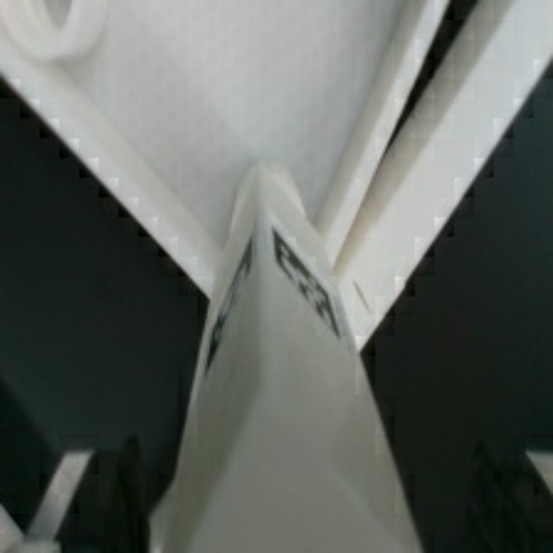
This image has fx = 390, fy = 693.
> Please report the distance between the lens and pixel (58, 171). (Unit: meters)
~0.182 meters
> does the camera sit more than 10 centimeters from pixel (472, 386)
yes
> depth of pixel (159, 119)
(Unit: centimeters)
~17.9 centimeters
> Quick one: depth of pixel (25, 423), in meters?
~0.205 meters
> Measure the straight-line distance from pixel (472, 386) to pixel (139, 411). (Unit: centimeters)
~18.0 centimeters
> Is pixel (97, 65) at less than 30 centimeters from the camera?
yes
